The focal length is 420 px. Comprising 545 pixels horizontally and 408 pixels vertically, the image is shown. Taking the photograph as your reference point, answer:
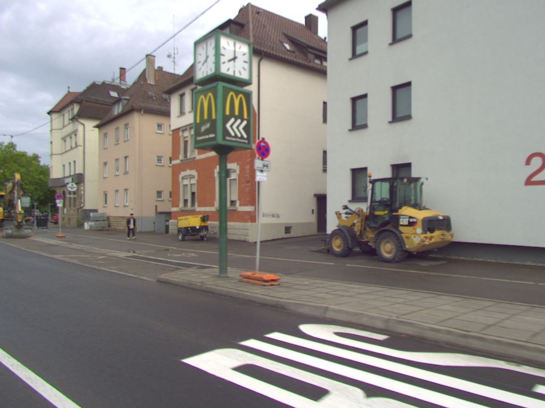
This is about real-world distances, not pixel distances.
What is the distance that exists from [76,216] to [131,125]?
64.1 feet

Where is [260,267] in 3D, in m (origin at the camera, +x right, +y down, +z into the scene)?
(-0.34, 1.77, 11.94)

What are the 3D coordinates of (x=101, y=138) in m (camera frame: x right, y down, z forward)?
(-16.88, -6.31, 42.41)

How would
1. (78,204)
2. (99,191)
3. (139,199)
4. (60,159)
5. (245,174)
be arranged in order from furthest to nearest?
1. (60,159)
2. (78,204)
3. (99,191)
4. (139,199)
5. (245,174)

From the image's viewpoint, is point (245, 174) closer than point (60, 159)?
Yes

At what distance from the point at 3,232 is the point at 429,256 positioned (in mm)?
31649

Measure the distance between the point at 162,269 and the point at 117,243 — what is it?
40.8 ft

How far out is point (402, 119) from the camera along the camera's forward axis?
1471cm

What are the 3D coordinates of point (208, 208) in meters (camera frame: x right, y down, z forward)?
(-3.81, 0.25, 25.23)

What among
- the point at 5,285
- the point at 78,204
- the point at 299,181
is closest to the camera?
the point at 5,285

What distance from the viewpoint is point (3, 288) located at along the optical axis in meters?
8.75

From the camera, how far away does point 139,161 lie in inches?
1392

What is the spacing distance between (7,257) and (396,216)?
1400cm

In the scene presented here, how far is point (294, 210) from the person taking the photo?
23.5m

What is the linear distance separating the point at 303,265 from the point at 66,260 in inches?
320

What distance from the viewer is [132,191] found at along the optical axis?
117 ft

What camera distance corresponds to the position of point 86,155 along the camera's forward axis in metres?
49.8

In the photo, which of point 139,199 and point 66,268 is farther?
point 139,199

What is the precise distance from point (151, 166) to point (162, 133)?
9.86 ft

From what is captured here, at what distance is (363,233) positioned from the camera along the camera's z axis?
14162 millimetres

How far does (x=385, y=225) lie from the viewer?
42.6 feet

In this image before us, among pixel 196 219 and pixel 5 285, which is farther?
pixel 196 219

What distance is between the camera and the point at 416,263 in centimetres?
1185
